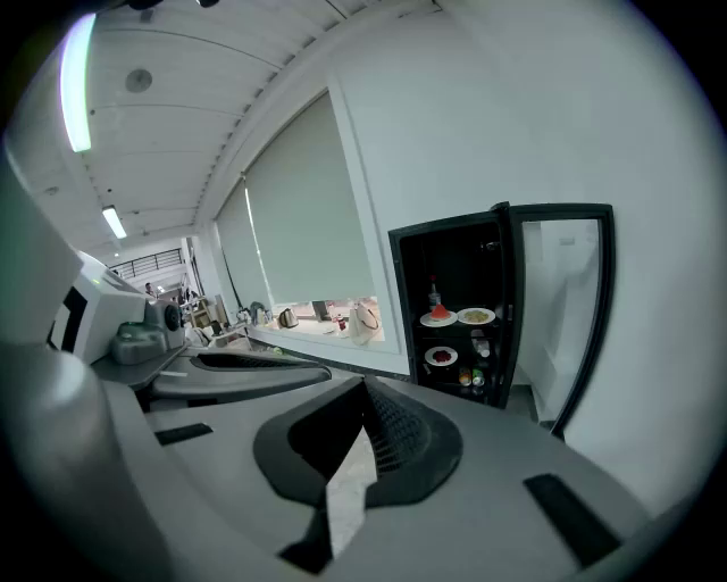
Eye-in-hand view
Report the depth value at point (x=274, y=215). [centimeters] 165.7 cm.
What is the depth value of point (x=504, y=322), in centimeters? 46.1 cm.
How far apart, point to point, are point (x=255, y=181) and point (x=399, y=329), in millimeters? 2395 mm.
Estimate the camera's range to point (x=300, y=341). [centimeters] 176.1 cm.
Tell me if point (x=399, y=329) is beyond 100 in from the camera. No.
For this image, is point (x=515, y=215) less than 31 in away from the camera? Yes.
